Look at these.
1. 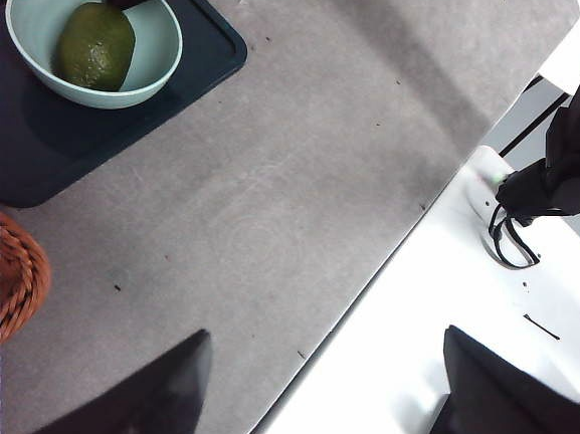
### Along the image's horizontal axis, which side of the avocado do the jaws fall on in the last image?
right

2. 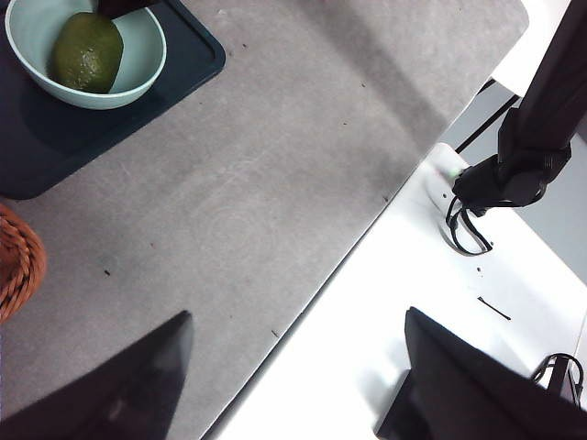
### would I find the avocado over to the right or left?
left

